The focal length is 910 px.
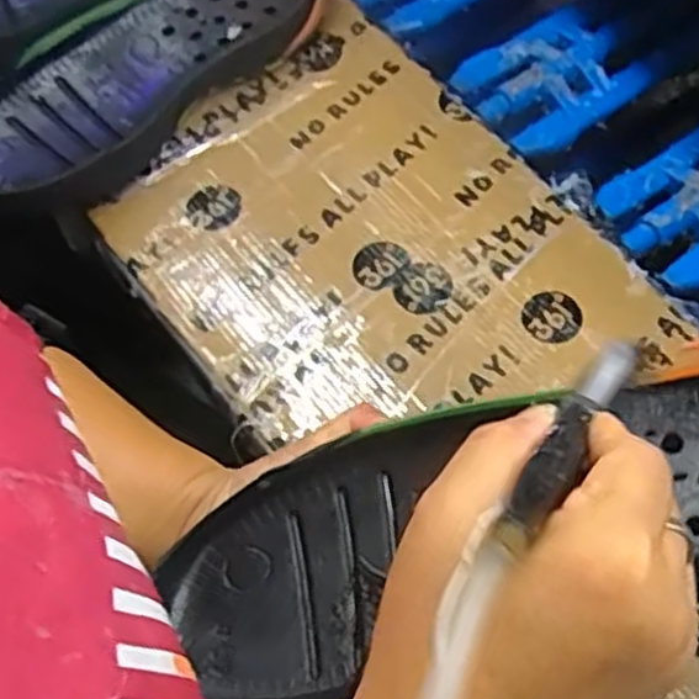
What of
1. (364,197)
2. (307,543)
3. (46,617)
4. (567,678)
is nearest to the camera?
(567,678)

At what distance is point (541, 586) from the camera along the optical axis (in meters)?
0.20

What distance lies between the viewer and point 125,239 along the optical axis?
56.5cm

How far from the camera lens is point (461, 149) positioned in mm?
587

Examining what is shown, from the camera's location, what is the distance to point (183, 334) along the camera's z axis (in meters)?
0.53

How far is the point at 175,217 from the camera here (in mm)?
571

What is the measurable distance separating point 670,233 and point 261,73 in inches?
11.28

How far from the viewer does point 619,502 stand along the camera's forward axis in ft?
0.70

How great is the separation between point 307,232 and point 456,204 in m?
0.09

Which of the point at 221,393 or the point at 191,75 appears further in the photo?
the point at 191,75

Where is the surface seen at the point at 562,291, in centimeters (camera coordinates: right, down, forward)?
(12.5, -3.3, 53.0)

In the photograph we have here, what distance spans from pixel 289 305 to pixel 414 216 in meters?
0.10

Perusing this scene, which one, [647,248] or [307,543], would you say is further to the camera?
[647,248]

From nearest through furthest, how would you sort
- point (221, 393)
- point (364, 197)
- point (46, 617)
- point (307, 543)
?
point (46, 617) < point (307, 543) < point (221, 393) < point (364, 197)

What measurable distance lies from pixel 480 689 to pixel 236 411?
1.046 ft

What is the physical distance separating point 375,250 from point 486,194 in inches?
3.12

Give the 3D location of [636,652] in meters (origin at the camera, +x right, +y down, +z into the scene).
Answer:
(0.068, 0.072, 0.205)

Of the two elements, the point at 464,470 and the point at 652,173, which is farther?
the point at 652,173

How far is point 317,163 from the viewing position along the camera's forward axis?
589 millimetres

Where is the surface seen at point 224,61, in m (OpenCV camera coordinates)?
(-0.078, -0.182, 0.611)

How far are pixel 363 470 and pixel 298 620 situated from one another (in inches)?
2.57

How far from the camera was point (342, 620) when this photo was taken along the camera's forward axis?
0.35m

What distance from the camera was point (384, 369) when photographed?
51.4 cm
